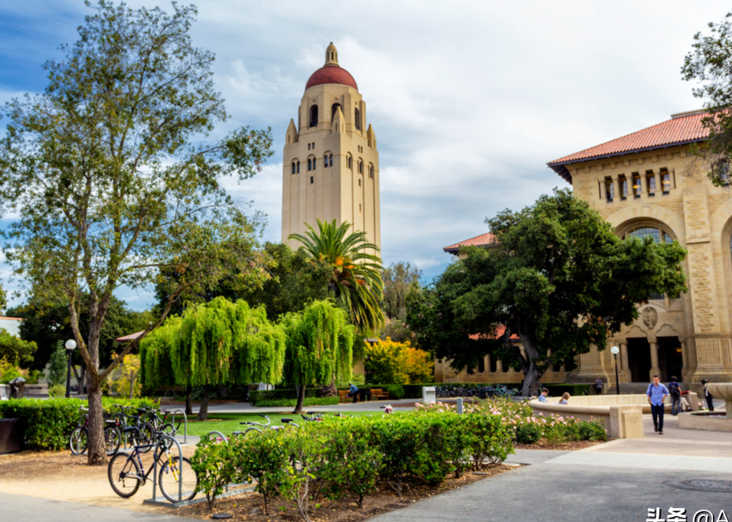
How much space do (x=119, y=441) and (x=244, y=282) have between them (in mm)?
4424

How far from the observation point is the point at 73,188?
516 inches

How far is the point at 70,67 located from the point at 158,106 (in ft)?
6.58

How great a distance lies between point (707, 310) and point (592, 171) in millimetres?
12357

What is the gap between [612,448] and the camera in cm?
1387

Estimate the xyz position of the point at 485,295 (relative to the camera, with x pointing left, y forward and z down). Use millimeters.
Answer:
(-6523, 32675, 1896)

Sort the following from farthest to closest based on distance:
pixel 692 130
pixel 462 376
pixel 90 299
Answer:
pixel 462 376, pixel 692 130, pixel 90 299

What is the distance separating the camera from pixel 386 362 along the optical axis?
147ft

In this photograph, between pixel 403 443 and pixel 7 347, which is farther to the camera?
pixel 7 347

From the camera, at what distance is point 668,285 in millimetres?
32335

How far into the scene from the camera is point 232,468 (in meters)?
7.76

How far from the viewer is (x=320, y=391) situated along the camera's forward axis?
4083 centimetres

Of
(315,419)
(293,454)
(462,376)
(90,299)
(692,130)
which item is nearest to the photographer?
(293,454)

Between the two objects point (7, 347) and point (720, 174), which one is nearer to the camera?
point (720, 174)

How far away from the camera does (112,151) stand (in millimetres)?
13213

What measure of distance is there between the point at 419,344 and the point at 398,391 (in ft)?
24.5

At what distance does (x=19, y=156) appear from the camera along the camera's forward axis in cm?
1292

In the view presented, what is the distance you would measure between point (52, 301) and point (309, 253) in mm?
32117

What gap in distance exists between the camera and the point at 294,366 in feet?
86.5

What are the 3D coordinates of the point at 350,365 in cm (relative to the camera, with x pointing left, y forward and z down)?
(72, 2753, 480)

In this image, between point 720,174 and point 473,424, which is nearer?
point 473,424

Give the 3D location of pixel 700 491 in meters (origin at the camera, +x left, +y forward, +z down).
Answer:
(-4.72, 8.54, 3.26)

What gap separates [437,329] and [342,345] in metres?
9.72
